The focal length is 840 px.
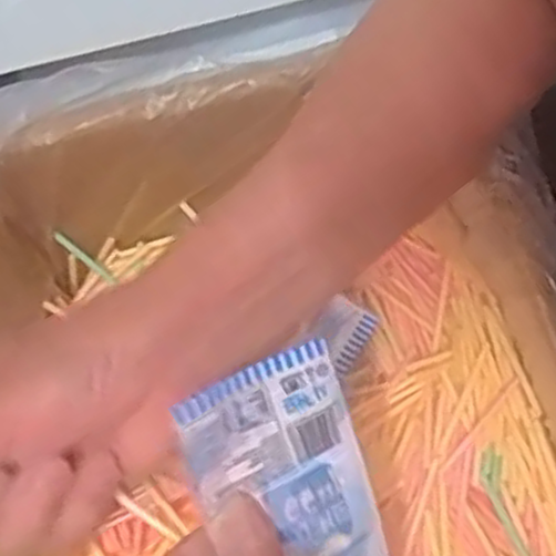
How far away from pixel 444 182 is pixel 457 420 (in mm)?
135

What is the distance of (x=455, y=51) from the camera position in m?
0.32

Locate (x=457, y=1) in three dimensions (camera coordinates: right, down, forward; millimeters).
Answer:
(72, -111, 323)

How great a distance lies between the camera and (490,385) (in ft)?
1.36

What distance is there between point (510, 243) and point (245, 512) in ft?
0.50

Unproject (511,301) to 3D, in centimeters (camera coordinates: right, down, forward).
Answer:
(10.9, 1.1, 37.9)

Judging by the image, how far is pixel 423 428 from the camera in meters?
0.43

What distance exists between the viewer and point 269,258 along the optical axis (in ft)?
1.03

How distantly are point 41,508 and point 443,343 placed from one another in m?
0.22

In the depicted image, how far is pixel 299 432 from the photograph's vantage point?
12.47 inches

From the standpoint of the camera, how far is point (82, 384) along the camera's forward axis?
29.7 centimetres

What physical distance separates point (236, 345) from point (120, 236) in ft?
0.72

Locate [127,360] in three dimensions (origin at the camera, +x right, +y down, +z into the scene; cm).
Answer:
(-4.9, 2.8, 30.1)

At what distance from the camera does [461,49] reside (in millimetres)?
323

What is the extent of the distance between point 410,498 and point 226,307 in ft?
0.53

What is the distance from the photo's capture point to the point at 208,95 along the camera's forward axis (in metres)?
0.44

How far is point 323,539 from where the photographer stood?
31.6 cm
